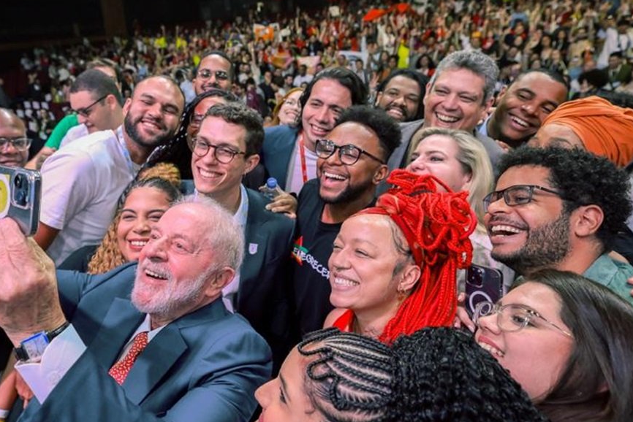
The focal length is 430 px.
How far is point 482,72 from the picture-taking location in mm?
2777

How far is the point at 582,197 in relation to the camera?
1.60 meters

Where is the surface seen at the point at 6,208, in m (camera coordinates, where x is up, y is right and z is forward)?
(0.00, -0.68, 0.88)

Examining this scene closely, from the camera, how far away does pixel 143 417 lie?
3.08 feet

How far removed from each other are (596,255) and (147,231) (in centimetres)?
170

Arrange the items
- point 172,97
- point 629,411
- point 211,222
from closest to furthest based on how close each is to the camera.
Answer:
point 629,411, point 211,222, point 172,97

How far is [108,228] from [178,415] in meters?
1.45

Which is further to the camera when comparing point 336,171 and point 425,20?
point 425,20

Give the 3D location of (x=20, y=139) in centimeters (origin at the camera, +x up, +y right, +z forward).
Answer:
(46, -189, 256)

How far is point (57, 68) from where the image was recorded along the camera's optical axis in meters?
10.5

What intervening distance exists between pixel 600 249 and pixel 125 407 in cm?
158

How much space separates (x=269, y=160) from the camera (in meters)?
3.08

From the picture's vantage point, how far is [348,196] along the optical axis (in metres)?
2.02

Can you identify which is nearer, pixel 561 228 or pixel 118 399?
pixel 118 399

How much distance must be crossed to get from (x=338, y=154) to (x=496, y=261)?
0.80 m

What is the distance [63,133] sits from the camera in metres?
3.66

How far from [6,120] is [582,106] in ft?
10.7

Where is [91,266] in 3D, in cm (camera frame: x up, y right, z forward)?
(-27, -108, 199)

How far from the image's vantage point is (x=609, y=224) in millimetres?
1648

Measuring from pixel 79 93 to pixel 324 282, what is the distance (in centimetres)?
237

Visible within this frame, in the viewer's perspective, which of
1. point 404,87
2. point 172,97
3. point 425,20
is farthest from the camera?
point 425,20

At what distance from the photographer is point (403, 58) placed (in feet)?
27.7

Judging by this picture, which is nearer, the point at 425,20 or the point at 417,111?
the point at 417,111
